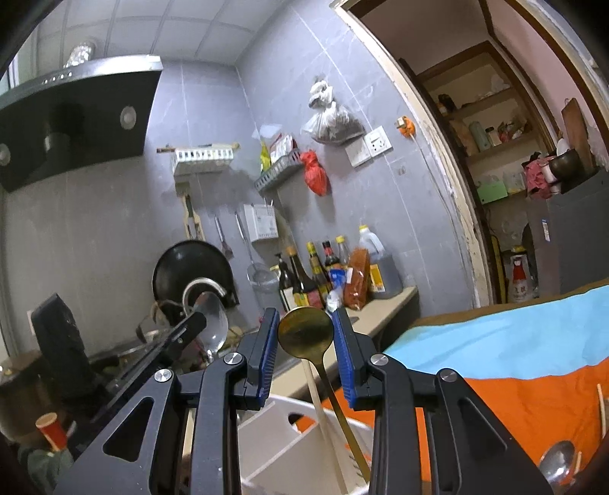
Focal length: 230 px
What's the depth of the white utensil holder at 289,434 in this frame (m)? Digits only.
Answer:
0.160
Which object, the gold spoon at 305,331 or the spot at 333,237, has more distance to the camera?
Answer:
spot at 333,237
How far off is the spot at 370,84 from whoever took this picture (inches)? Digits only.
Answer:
25.3
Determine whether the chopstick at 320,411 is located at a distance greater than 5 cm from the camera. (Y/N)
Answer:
Y
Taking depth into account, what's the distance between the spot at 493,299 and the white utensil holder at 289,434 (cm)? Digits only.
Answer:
75.0
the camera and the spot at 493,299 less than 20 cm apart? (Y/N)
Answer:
N
